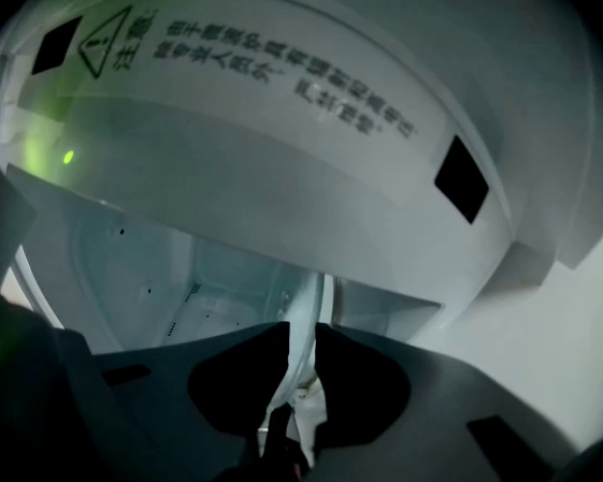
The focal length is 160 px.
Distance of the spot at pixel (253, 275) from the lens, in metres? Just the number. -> 0.326
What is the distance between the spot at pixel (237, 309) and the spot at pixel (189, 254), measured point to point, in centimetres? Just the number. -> 15.8
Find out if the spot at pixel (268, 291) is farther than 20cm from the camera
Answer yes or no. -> yes
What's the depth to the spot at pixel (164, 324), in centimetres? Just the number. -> 20.5
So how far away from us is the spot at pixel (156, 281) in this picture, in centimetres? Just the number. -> 18.3
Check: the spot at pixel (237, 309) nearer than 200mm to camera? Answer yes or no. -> no
